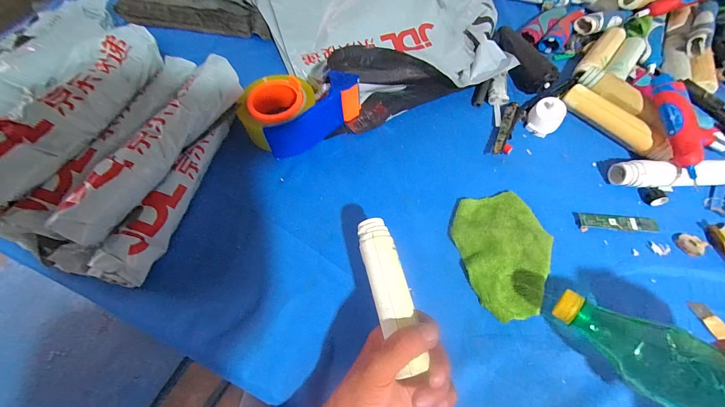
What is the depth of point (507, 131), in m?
0.425
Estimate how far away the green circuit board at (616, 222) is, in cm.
37.3
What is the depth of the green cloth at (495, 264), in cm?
34.8
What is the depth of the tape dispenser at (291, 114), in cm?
42.3
